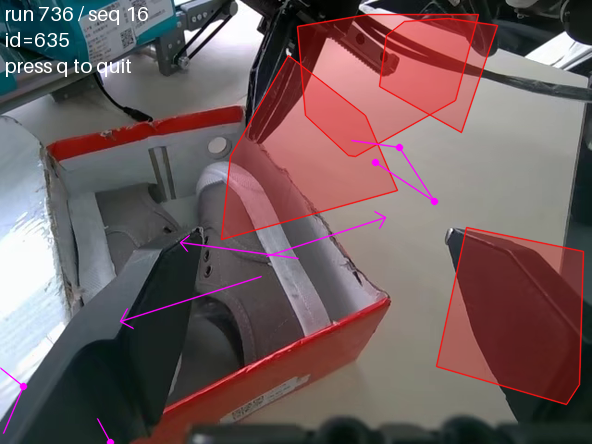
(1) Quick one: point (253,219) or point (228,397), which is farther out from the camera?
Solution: point (253,219)
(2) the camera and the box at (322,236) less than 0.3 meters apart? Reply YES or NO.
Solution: YES
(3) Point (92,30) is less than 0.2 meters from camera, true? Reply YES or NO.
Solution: NO
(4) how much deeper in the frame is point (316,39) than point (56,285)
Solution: about 0.041 meters
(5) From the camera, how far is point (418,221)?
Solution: about 0.325 meters
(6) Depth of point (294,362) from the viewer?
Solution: about 0.179 meters
